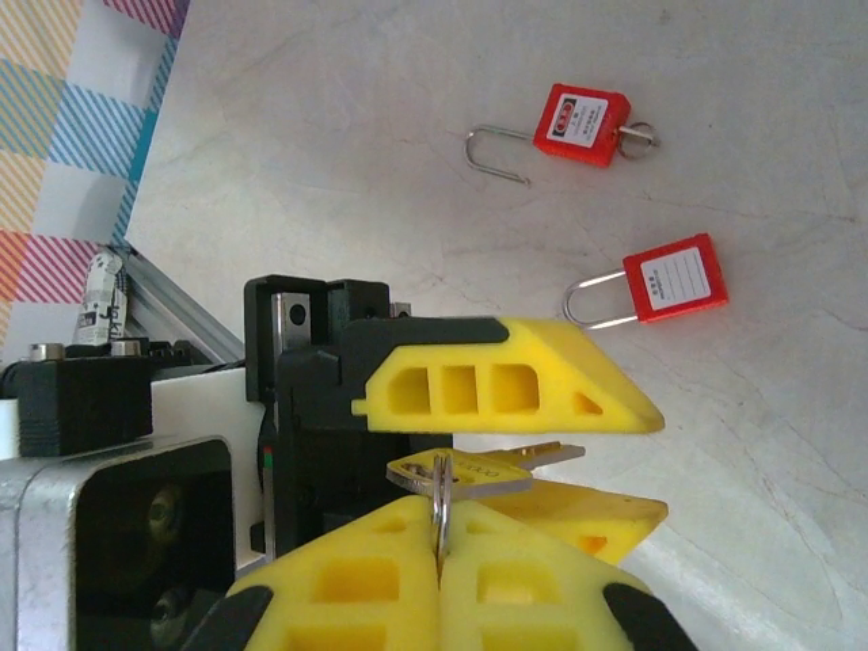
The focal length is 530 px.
**Question:** How broad is the small red padlock at (x=673, y=278)? Answer in centimetres. Number only.
**Answer:** 3.8

**Question:** In the real world, how long is the small red padlock at (x=673, y=278)? Answer in centimetres. Number only.
**Answer:** 8.9

**Question:** What distance separates the small red padlock at (x=673, y=278) from the camera? Answer in centimetres. Number only.
**Answer:** 28.4

